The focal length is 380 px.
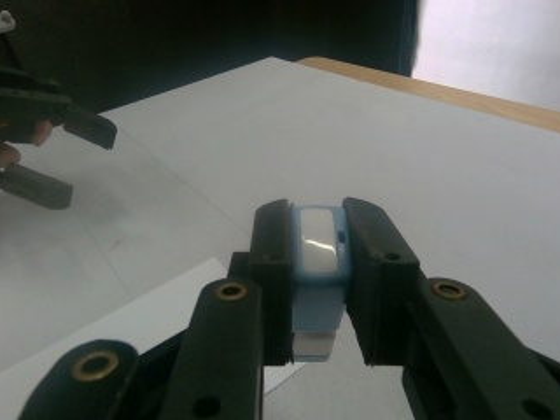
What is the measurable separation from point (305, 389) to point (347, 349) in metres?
0.031

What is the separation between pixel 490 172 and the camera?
0.317 meters

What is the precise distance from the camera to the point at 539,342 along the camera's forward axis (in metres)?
0.194

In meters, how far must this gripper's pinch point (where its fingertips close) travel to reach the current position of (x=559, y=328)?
0.173

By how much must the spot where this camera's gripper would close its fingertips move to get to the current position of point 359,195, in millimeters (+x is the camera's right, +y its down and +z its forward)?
(55, -19, 198)

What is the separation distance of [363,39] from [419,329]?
154.8cm

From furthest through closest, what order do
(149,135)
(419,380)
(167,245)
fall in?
1. (149,135)
2. (167,245)
3. (419,380)

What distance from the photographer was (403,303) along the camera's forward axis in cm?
7.4

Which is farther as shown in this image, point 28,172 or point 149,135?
point 149,135

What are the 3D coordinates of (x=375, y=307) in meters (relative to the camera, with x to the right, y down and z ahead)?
(0.019, 0.019, 0.074)

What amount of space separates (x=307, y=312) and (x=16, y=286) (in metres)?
0.259

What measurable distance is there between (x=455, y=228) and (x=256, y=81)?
1.257ft

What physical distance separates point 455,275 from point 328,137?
20.9 centimetres

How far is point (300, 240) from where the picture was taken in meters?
0.091

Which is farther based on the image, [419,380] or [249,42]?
[249,42]

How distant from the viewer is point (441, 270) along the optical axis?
239 millimetres

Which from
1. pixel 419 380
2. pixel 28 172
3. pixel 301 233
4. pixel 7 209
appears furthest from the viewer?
pixel 7 209

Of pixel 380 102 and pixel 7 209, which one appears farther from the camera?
pixel 380 102

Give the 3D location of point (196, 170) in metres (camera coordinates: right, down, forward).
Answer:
(-0.080, -0.038, 0.369)

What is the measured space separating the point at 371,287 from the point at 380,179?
0.264 meters

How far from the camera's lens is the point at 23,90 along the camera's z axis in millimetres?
293

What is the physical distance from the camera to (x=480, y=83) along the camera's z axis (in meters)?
1.507

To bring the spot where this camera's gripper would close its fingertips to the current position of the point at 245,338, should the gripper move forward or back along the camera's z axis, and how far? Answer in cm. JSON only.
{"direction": "back", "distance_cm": 5.5}

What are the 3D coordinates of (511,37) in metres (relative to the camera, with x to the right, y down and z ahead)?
(0.839, -0.624, 1.357)

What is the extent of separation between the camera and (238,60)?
50.32 inches

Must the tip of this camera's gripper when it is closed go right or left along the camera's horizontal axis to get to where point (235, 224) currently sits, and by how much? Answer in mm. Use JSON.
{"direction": "left", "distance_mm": 44}

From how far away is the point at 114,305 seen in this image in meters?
0.243
